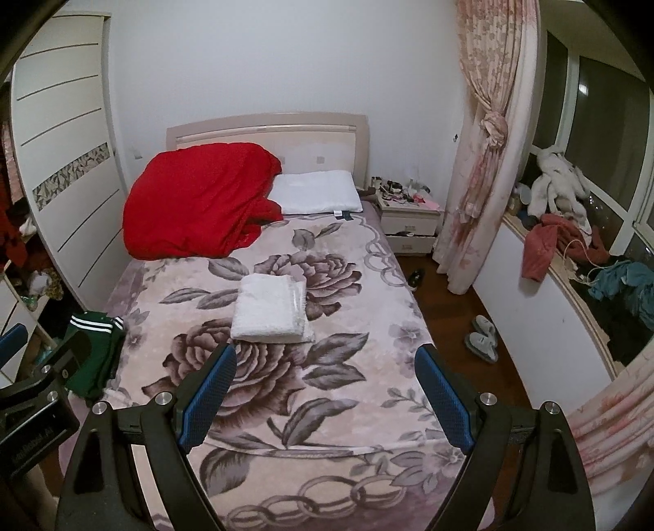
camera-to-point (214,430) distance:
56.8 cm.
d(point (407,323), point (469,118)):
150.0 cm.
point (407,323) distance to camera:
92.3 cm.
